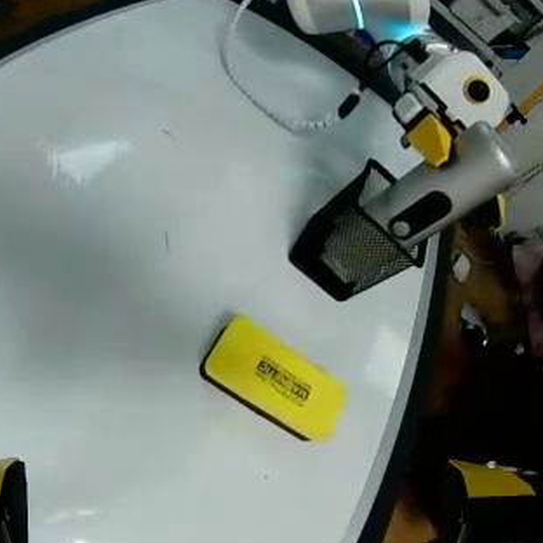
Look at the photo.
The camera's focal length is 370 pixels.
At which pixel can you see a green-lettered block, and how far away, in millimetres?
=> No green-lettered block visible
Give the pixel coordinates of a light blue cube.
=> Light blue cube not visible
Do you have the eraser in sight? Return a boolean.
=> True
